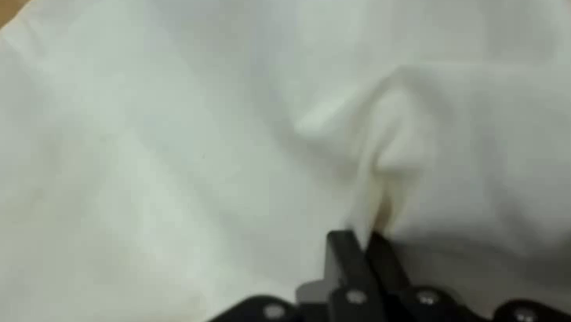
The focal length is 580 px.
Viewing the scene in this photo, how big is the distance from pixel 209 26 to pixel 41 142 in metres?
0.098

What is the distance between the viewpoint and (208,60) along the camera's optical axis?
0.781 feet

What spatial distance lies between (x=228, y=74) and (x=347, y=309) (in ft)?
0.441

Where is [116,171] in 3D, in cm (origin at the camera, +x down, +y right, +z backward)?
(0.5, -7.4, -25.0)

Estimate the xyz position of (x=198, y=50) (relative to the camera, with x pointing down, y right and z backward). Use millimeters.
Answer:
(-45, -36, -241)

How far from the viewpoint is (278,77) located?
216mm

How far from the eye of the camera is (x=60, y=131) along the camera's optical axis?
264 millimetres

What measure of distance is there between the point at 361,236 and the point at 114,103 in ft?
0.469

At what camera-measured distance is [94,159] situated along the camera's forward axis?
25.5cm

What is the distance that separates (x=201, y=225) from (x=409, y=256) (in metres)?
0.091

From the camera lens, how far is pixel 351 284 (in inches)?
5.25

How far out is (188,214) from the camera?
23.1 centimetres

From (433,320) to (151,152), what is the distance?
6.23 inches

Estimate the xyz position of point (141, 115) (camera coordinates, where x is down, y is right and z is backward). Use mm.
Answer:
(-20, -63, -251)

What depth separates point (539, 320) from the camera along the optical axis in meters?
0.118

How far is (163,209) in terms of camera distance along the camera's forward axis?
23.6cm

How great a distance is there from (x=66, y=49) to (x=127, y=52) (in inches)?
1.42

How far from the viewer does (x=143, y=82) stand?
253 mm
